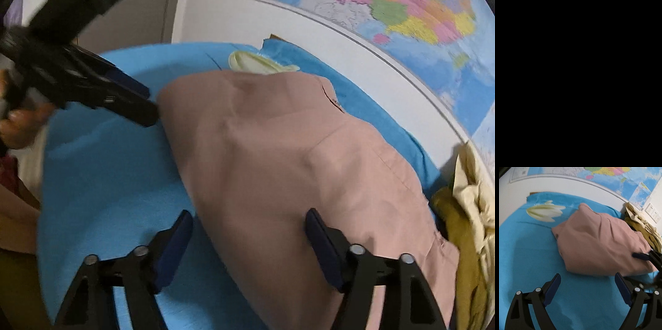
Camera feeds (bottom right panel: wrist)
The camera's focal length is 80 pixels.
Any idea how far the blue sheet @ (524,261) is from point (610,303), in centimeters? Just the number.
17.8

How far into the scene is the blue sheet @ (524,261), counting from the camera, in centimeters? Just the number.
11.3

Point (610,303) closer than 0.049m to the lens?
No.

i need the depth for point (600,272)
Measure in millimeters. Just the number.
134

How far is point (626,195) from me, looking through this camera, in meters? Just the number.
0.325

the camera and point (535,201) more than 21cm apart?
Yes.

